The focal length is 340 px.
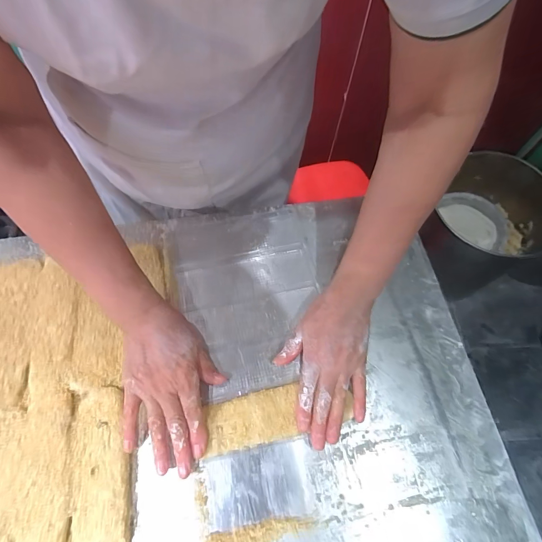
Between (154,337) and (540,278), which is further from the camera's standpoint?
(540,278)

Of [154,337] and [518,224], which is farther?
[518,224]

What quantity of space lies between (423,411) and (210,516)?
27.2 centimetres

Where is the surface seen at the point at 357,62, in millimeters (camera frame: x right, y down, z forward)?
(213, -515, 846)

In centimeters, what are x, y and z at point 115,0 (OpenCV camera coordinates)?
(-8.9, -15.4, 19.5)

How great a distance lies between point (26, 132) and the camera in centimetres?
31.2

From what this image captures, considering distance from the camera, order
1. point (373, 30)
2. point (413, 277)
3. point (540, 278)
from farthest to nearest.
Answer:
point (540, 278), point (373, 30), point (413, 277)

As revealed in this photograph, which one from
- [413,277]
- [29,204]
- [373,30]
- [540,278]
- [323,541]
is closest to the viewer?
[29,204]

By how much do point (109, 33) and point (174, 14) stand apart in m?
0.04

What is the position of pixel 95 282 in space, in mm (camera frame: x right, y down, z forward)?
(-176, 11, 343)

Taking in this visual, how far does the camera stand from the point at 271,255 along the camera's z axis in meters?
0.50

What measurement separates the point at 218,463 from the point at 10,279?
0.37m

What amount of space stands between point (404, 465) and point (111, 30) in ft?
1.59

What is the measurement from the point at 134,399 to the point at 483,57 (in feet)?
1.53

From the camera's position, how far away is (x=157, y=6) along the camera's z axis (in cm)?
20.5

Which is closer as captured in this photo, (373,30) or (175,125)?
(175,125)

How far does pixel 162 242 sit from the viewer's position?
19.86 inches

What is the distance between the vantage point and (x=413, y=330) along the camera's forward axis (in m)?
0.45

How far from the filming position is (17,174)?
11.69 inches

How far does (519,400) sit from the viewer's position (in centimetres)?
131.8

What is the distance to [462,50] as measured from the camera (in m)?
0.28

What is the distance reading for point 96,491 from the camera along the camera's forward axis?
1.198 ft

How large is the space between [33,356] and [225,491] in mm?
286
